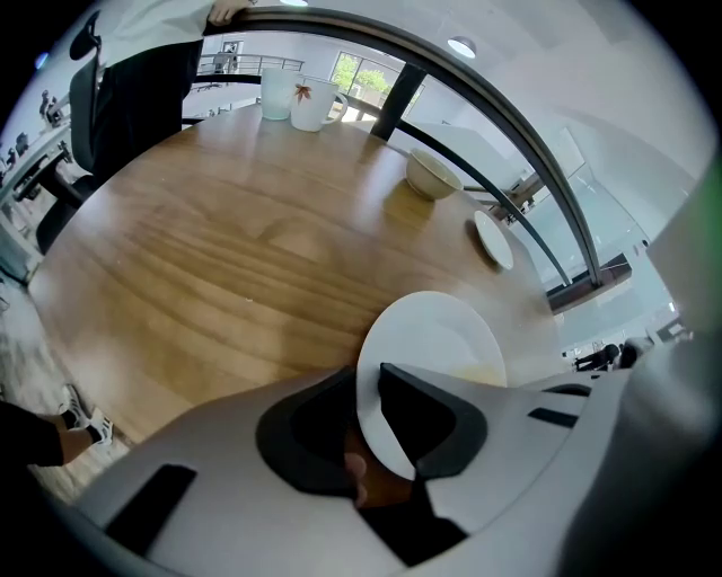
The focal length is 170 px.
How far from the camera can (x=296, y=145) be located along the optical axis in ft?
0.667

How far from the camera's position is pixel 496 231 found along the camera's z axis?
33.5 centimetres

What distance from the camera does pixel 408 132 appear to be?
1.245ft

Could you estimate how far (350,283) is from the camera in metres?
0.138

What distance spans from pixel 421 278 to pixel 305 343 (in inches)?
5.08

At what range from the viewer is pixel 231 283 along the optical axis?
10.1cm

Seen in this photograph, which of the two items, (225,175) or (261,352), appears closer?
(261,352)

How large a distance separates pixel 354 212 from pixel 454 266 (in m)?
0.145

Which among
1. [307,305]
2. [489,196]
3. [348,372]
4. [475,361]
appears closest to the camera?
[348,372]

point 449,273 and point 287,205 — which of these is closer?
point 287,205

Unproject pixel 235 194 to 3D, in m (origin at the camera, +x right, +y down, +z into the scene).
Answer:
(-0.123, -0.090, 0.130)

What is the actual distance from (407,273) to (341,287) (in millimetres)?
74

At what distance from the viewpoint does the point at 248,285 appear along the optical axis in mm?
106

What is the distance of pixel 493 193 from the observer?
466mm

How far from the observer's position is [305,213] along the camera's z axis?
0.152m

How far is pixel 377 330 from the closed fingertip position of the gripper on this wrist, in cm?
2.5

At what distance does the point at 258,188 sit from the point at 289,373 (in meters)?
0.172

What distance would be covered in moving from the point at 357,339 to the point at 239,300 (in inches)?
3.36

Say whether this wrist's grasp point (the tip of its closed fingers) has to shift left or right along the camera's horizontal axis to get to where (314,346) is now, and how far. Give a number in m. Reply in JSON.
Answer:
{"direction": "left", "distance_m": 0.040}

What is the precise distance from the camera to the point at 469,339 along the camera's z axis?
147 mm

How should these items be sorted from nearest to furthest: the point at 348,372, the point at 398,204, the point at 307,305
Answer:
the point at 348,372 < the point at 307,305 < the point at 398,204

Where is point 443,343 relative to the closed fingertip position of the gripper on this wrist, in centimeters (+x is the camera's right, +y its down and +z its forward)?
(6.3, -0.4, 2.9)

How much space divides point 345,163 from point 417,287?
0.211m

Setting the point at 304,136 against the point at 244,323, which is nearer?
the point at 244,323

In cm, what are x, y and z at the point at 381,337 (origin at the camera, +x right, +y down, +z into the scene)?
(1.4, 3.6, 11.9)

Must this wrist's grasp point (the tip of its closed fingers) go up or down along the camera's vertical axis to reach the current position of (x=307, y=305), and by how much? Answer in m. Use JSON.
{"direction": "up", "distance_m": 0.040}

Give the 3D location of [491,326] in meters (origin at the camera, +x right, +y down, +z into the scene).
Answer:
(0.171, 0.052, 0.195)
